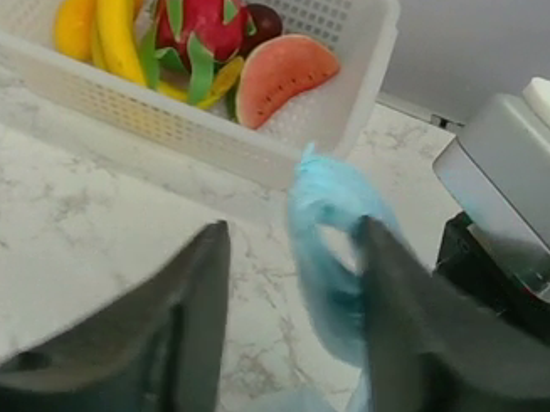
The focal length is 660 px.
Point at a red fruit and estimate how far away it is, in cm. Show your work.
Position in the image: (199, 7)
Opposite edges: (157, 21), (246, 21)
Span in the image = 246 - 157 = 89 px
Physical span: about 8.7 cm
Depth = focal length * physical span / span in the image = 660 * 8.7 / 89 = 64.5 cm
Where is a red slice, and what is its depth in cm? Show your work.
Position in the image: (285, 66)
Opposite edges: (259, 48), (292, 96)
Span in the image = sqrt((292 - 259)^2 + (96 - 48)^2) = 58 px
Physical span: about 6.2 cm
Depth = focal length * physical span / span in the image = 660 * 6.2 / 58 = 70.6 cm
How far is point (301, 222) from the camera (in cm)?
14.1
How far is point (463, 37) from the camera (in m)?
0.714
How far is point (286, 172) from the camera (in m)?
0.590
